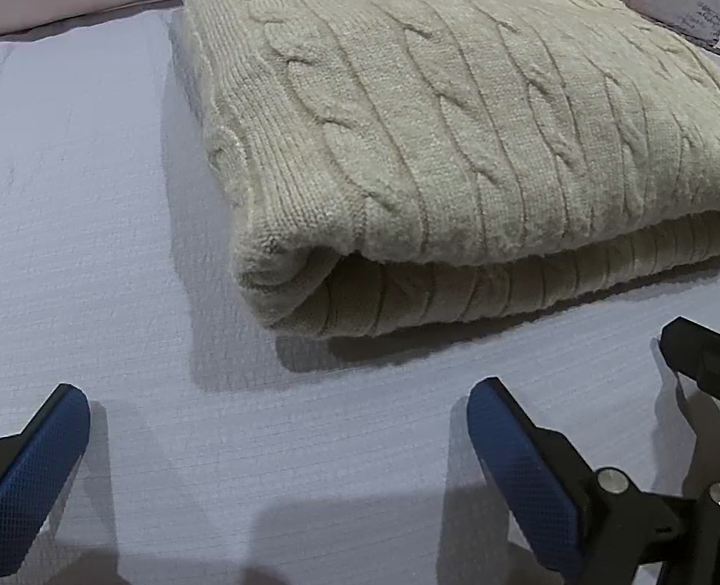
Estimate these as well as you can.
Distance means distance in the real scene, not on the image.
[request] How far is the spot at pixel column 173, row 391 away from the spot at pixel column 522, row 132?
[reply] 4.2 in
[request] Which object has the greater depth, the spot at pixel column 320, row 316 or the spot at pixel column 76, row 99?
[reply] the spot at pixel column 76, row 99
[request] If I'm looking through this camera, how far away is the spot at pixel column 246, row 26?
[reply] 3.8 in
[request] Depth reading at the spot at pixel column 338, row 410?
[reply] 4.5 in
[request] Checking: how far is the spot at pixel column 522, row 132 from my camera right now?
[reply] 3.8 in
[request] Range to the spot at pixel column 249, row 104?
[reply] 3.5 in
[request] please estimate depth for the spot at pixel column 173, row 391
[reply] 4.3 in
